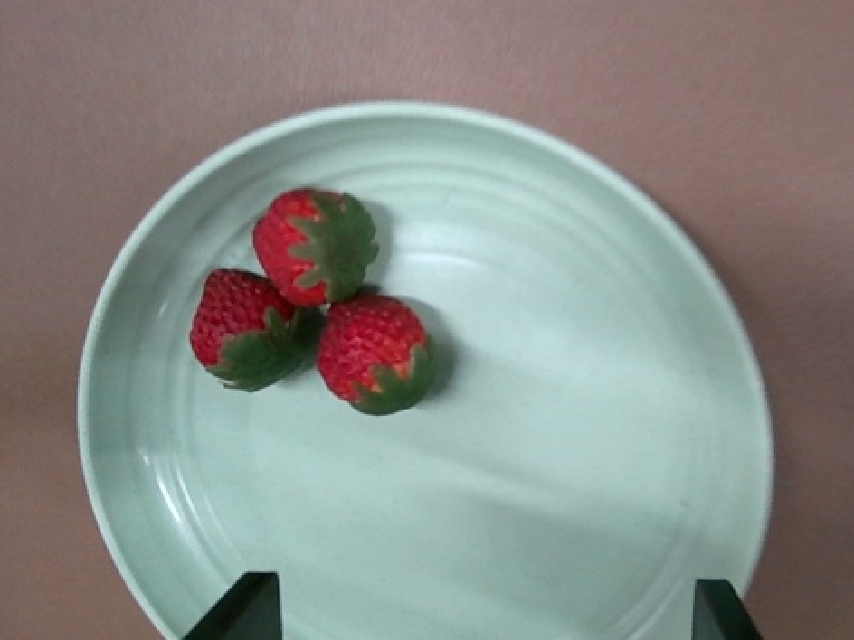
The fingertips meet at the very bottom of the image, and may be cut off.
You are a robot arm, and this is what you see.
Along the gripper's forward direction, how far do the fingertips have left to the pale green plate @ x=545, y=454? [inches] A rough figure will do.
2 in

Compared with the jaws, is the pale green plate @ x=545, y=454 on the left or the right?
right

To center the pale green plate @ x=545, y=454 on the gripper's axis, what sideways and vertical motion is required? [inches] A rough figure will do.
right by 1 in, up by 1 in

